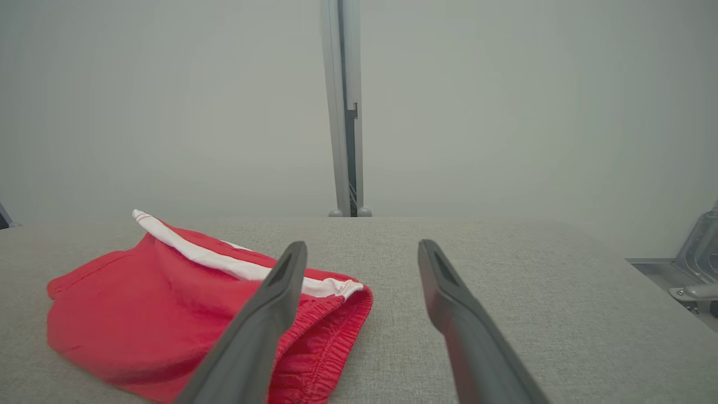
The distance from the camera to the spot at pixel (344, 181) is 706 mm.
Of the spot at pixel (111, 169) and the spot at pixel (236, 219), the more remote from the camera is the spot at pixel (111, 169).
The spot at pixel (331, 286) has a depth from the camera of 228 mm.
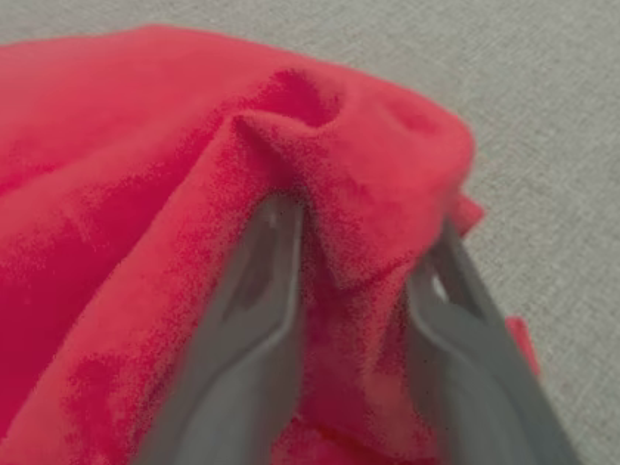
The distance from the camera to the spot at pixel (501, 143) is 253 mm.
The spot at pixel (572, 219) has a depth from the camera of 234 mm.
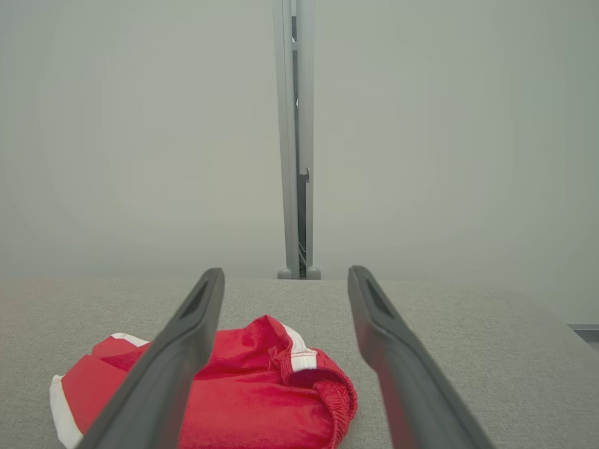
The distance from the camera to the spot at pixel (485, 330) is 386 mm.
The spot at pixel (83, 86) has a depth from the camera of 666 mm.
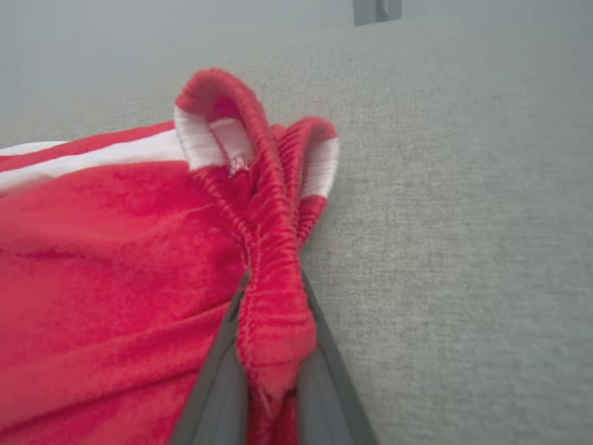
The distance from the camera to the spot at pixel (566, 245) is 89 mm.
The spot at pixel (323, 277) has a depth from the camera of 97 mm.
